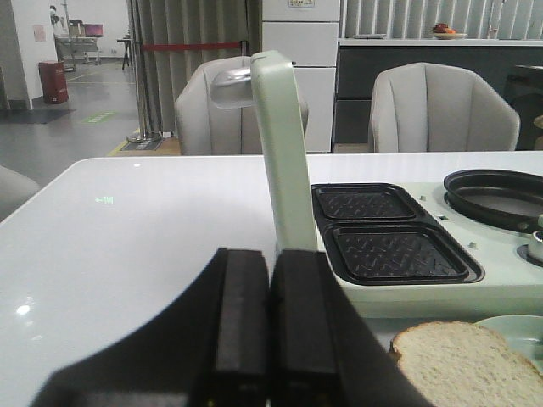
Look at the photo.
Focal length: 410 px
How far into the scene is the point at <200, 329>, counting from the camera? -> 78 mm
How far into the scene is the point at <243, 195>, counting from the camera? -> 710 mm
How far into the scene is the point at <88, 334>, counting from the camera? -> 388 mm
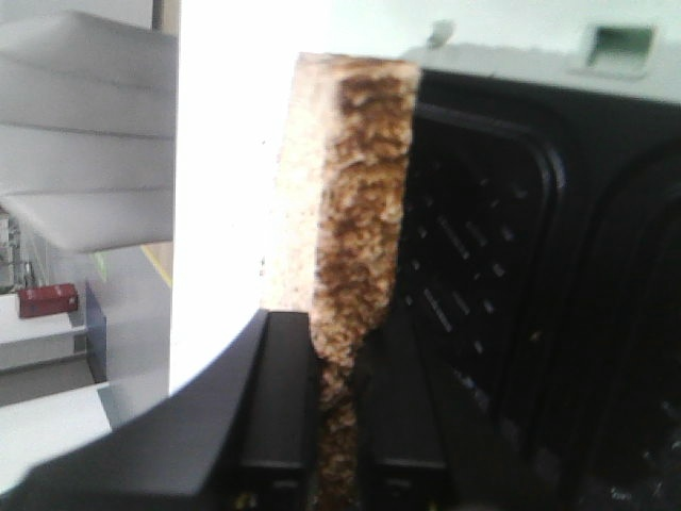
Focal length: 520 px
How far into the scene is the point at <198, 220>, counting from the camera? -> 513 mm
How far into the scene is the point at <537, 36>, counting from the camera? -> 138 mm
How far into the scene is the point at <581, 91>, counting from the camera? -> 129 mm
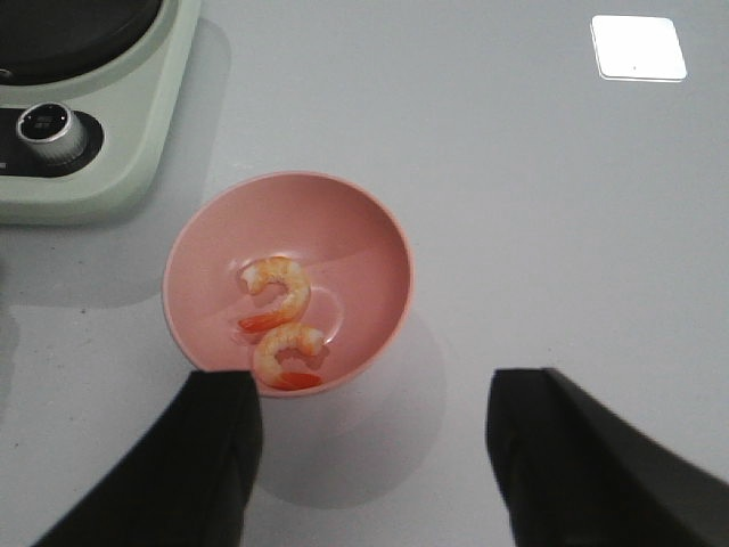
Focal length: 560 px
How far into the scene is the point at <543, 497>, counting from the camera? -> 82 mm
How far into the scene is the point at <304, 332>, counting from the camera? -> 327 mm
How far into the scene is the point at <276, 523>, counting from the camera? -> 299 mm
